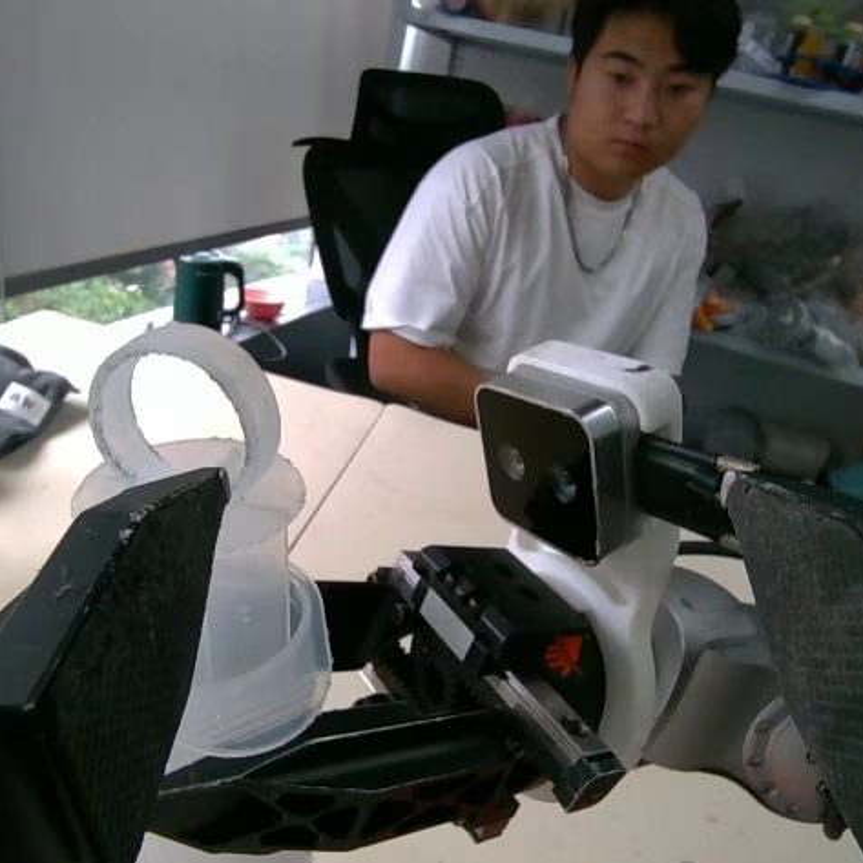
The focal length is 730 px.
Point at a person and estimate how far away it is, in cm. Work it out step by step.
Location: (553, 238)
Edges: (420, 184), (705, 229)
Span in pixels = sqrt((705 - 420)^2 + (229 - 184)^2) = 289 px
Physical span: about 39.0 cm
Distance = focal length * physical span / span in pixels = 730 * 39.0 / 289 = 98.5 cm
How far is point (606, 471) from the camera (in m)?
0.16
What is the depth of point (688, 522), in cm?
15.5
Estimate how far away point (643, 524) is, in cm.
17.0
